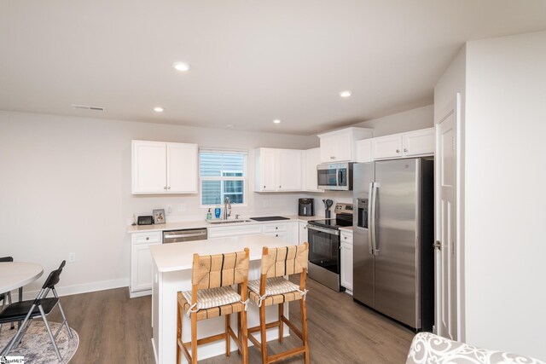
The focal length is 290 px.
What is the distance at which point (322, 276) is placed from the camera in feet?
14.3

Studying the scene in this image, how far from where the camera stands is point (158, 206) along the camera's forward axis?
4500 mm

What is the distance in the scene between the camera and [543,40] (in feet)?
5.82

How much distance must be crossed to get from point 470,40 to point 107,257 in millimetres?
4769

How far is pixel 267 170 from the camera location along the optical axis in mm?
5094

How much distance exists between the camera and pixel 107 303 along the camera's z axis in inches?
145

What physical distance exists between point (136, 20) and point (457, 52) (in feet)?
6.90

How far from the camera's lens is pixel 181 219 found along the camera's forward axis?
468 centimetres

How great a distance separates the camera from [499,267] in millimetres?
1834

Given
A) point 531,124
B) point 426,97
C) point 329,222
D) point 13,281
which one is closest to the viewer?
point 531,124

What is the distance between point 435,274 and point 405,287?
1.65 ft

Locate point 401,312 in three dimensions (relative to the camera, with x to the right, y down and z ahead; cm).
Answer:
(135, 138, 307)

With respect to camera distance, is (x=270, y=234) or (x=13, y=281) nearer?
(x=13, y=281)

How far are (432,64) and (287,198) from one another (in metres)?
3.72

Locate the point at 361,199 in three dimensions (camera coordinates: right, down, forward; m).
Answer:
(1.09, 0.21, 3.58)

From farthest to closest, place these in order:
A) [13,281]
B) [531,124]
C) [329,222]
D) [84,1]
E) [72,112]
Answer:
[329,222]
[72,112]
[13,281]
[531,124]
[84,1]

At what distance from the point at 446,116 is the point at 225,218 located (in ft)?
11.7

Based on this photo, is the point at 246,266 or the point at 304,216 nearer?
the point at 246,266

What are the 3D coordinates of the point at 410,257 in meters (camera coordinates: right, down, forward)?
(1.41, 0.78, 2.98)

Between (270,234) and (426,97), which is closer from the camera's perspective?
(426,97)

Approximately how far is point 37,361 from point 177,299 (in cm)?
136

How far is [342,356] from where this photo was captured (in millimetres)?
2551

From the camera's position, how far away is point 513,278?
71.4 inches
